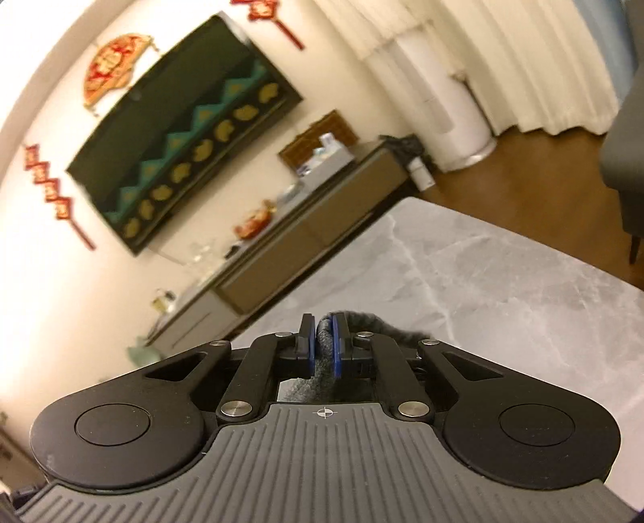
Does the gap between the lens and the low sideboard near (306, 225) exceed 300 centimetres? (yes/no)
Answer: No
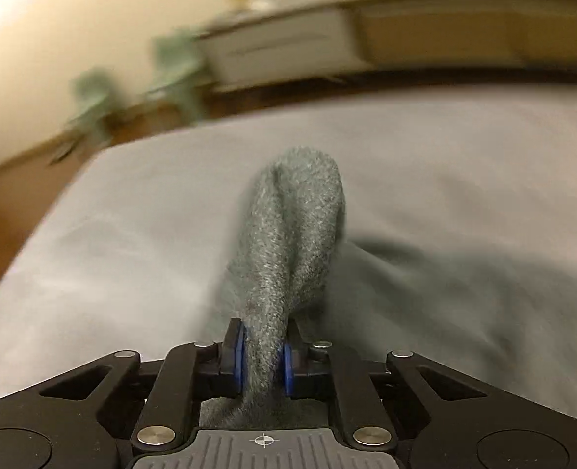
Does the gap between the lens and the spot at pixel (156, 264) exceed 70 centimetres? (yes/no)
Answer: No
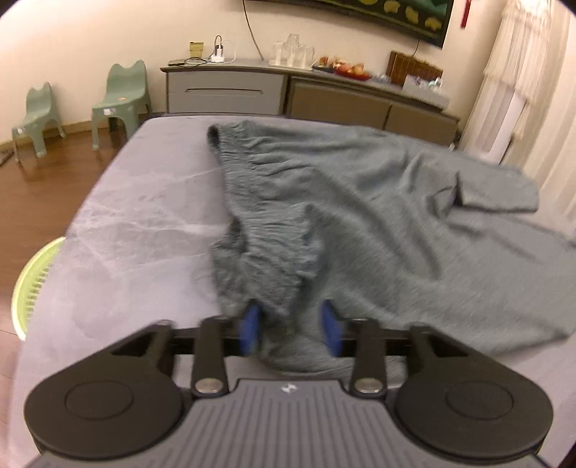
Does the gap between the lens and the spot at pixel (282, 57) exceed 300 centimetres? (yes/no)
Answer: No
